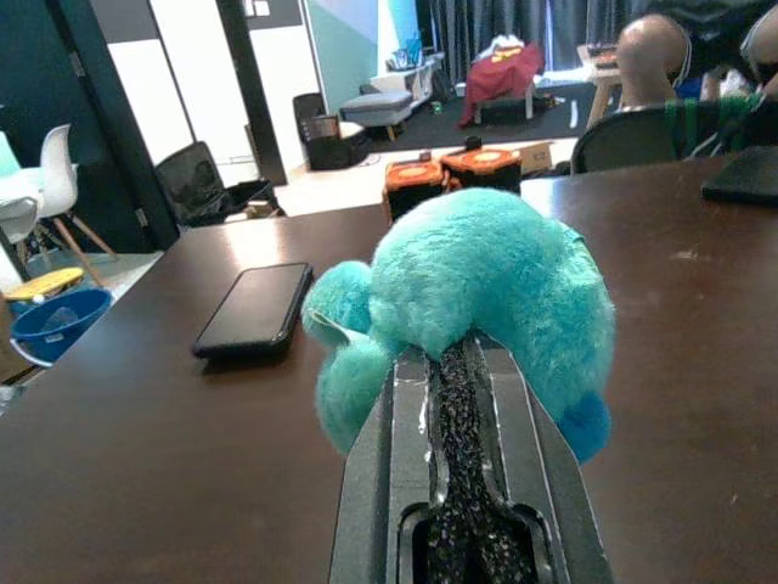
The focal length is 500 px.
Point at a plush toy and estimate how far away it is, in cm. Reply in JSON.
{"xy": [468, 286], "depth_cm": 10.9}
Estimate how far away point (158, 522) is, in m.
0.270
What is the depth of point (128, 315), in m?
0.507
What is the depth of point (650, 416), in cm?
27.7
